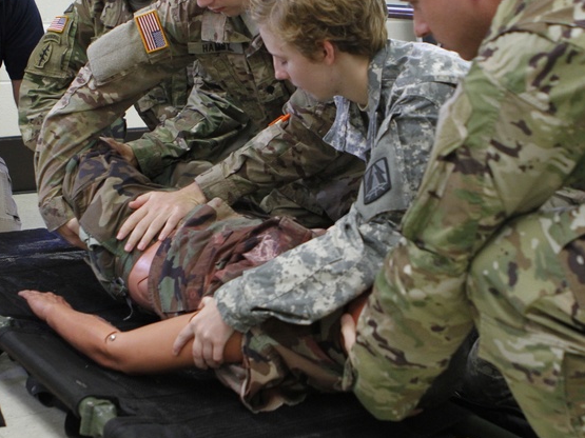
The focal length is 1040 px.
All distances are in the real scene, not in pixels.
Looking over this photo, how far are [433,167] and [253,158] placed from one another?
1.06m

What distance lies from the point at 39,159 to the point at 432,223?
1.50 m

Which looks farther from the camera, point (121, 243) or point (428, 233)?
point (121, 243)

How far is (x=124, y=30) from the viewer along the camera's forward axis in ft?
8.83

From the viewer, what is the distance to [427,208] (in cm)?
153

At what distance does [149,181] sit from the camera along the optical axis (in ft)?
8.60

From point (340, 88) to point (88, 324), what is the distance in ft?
2.35

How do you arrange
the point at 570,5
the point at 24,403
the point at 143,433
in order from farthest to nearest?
1. the point at 24,403
2. the point at 143,433
3. the point at 570,5

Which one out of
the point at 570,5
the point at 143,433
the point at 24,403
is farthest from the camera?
the point at 24,403

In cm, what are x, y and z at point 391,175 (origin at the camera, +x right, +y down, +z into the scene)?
(17, -8, 183)

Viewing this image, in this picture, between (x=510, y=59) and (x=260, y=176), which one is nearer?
(x=510, y=59)

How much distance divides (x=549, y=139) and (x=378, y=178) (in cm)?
47

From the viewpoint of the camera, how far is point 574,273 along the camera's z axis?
56.9 inches

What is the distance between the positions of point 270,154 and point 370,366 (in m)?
0.93

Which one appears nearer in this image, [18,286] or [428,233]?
[428,233]

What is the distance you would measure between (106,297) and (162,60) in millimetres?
626

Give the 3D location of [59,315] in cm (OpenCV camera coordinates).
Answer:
(-50, 21, 226)

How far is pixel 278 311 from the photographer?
1867 mm

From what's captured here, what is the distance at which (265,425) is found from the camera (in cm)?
186

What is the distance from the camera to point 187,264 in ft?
7.05

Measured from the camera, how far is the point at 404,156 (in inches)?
72.5

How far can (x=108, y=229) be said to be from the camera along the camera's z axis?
2.40m

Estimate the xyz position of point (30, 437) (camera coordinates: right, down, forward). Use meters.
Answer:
(-0.53, 0.44, 2.13)
